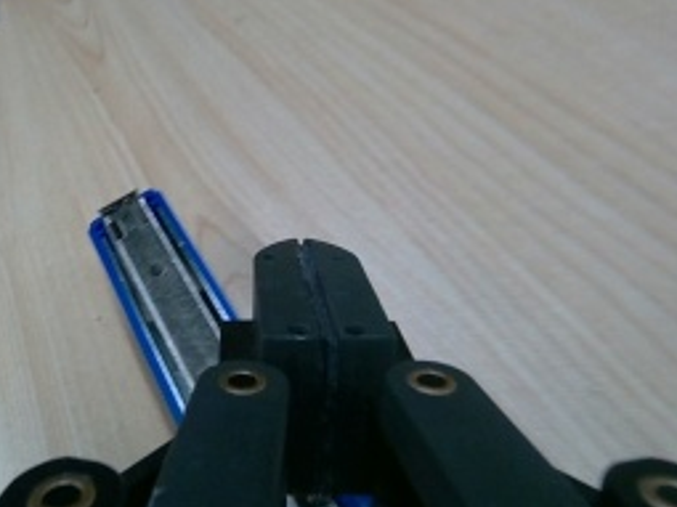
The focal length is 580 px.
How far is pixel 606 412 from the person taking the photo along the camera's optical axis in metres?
0.153

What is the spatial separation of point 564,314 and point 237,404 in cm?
12.6

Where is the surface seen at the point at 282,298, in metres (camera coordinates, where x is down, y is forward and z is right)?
(0.007, 0.094, -0.009)

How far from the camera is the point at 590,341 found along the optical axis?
164 mm

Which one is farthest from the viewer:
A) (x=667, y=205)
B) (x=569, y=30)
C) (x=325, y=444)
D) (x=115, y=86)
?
(x=115, y=86)

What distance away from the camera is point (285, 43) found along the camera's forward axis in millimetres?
269

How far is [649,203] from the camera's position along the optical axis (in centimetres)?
18.9

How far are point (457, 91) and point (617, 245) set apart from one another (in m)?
0.086

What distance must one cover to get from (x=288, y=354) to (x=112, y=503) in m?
0.035

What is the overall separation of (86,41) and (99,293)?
0.177 metres

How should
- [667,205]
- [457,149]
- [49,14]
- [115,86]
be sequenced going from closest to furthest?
1. [667,205]
2. [457,149]
3. [115,86]
4. [49,14]

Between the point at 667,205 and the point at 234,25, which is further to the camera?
the point at 234,25

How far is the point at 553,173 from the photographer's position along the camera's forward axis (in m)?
0.200

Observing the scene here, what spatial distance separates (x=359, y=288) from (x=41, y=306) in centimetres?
14.8

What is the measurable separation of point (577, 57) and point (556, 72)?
1.2 centimetres

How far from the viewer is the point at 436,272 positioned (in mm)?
183

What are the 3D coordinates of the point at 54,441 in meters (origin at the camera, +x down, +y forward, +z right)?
(0.057, 0.164, -0.086)

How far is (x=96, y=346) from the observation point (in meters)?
0.183

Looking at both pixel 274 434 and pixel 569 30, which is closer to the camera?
pixel 274 434

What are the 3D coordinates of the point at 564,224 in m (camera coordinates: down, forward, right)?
(-0.009, 0.188, 0.068)

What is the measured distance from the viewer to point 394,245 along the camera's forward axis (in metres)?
0.191

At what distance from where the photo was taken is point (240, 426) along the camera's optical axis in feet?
0.210

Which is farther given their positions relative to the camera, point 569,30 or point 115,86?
point 115,86
